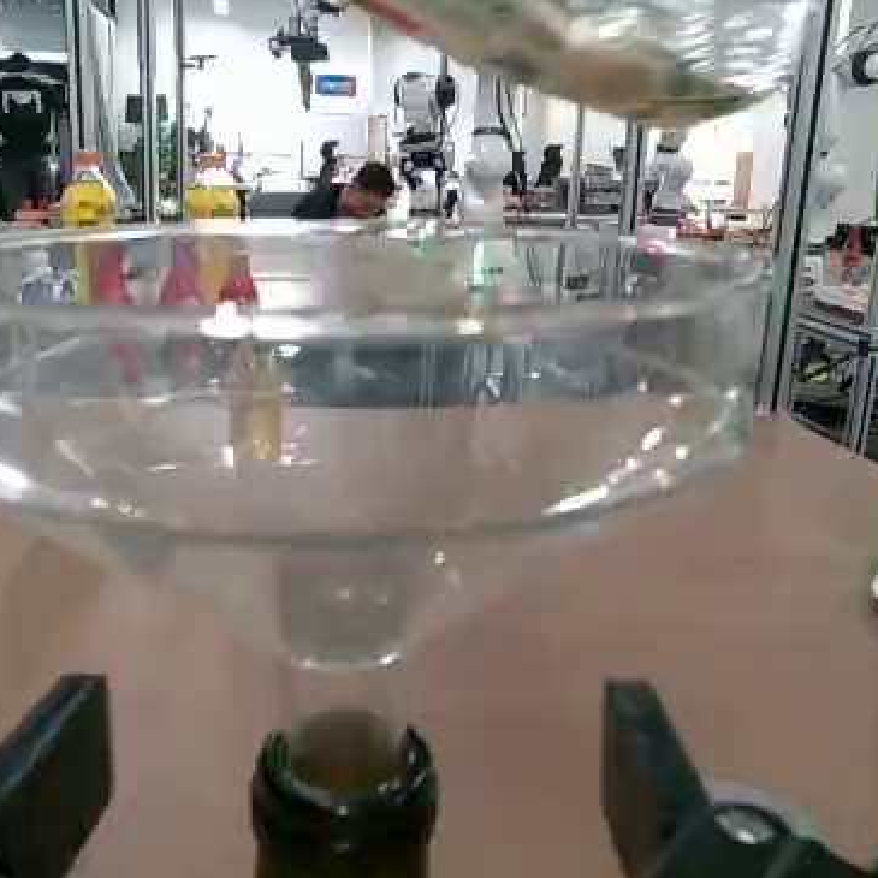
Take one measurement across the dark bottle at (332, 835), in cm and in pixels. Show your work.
Real size ≈ 2.7 cm
Opposite edges: (256, 835), (431, 835)
Size in pixels = 431 - 256 = 175 px
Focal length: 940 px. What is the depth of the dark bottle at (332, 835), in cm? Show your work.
Depth = focal length · real size / size in pixels = 940 · 2.7 / 175 = 14.5 cm
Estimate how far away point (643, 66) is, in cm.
33.8
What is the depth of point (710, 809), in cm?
10.2
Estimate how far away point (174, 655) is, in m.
0.721
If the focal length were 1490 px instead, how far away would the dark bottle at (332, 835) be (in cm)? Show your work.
Depth = focal length · real size / size in pixels = 1490 · 2.7 / 175 = 23.0 cm
